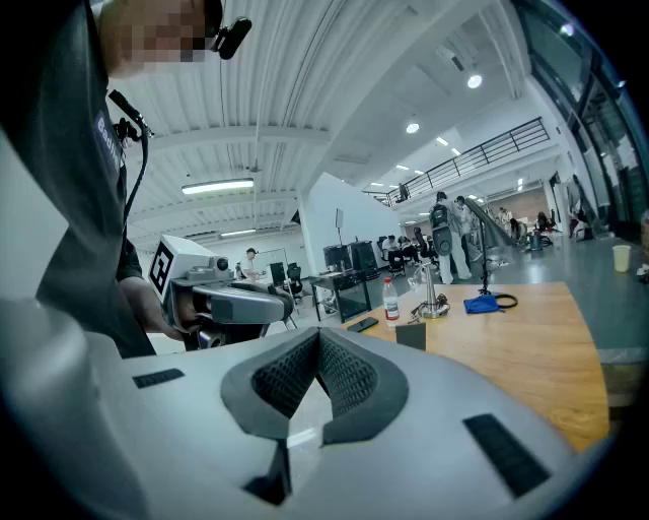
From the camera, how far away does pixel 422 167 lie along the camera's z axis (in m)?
4.399

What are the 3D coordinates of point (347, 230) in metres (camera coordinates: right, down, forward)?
(0.578, -0.699, 3.892)

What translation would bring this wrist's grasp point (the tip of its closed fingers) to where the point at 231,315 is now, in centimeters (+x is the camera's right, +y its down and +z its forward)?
(-8.5, 0.4, 2.6)

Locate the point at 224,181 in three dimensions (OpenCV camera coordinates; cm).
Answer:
(-161.5, -122.1, 206.5)

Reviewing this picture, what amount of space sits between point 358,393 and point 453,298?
977mm

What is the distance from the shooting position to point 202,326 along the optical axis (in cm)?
14.5

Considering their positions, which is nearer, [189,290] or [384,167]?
[189,290]

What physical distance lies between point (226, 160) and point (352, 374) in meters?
2.897

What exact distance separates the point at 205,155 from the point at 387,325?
289.6 centimetres

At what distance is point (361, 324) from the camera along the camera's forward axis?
2.407 ft

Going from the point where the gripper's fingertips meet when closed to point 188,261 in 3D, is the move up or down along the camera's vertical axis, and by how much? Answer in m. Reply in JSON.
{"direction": "up", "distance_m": 0.048}

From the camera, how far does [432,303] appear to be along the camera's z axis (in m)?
0.644

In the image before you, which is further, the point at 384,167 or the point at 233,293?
the point at 384,167

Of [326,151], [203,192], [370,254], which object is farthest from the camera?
[370,254]

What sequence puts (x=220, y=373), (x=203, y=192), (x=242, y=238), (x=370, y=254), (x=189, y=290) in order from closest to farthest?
(x=220, y=373)
(x=189, y=290)
(x=203, y=192)
(x=370, y=254)
(x=242, y=238)

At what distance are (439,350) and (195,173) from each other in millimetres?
3379

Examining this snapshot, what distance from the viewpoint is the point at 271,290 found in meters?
0.168

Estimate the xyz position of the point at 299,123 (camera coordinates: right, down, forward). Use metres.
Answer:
(-0.338, -1.787, 1.653)

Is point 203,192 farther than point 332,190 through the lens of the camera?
No

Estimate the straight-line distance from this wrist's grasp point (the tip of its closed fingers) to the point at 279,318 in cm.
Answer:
5.1

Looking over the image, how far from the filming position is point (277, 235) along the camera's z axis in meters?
4.782

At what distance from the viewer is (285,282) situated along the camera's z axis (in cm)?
372.7

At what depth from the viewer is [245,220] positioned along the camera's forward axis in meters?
4.372

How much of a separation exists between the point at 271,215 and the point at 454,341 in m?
4.807

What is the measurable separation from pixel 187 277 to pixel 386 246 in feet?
13.906

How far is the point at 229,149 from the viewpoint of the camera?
68.38 inches

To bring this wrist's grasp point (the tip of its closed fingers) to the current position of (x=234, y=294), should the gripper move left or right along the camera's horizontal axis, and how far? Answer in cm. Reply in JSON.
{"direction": "left", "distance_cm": 8.3}
